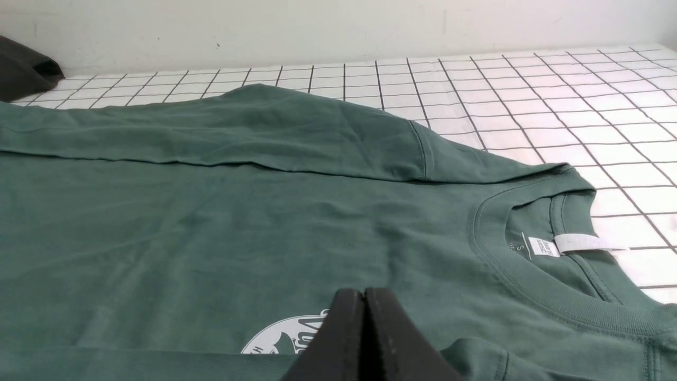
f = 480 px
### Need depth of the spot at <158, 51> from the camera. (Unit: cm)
The depth is 73.6 centimeters.

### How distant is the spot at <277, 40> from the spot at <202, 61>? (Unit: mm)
About 123 millimeters apart.

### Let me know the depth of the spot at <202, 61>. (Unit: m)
0.746 meters, roughly.

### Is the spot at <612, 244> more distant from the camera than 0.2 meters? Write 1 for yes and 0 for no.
1

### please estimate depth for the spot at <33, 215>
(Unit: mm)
422 millimeters, roughly.

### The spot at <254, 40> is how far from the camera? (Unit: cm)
About 72.8 centimeters.

